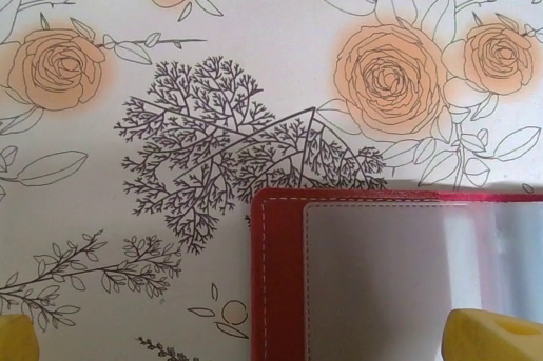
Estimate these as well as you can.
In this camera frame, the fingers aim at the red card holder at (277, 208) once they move up.
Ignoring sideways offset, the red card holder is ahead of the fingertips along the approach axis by 0.04 metres.
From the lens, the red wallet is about 0.12 metres away.
